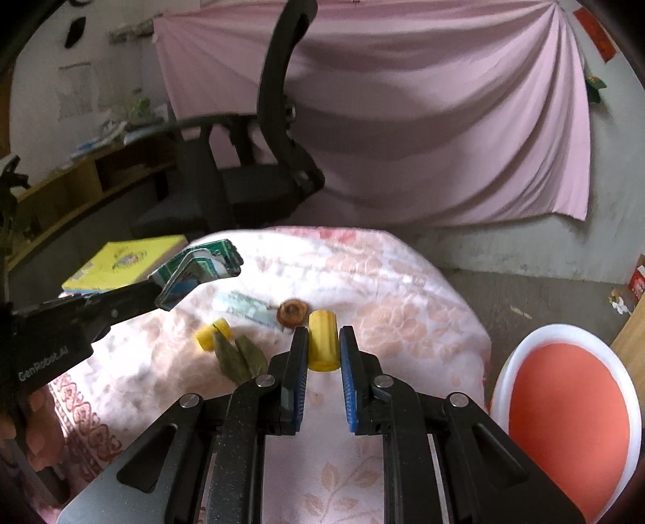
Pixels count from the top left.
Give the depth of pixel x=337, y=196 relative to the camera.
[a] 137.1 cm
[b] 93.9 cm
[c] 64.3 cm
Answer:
b
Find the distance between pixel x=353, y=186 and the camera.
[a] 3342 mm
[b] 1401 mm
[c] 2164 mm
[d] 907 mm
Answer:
d
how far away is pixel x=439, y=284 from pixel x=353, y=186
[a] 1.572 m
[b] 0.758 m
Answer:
b
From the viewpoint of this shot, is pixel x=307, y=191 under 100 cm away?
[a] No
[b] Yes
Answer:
b
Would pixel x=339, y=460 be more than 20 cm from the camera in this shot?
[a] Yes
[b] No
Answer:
b
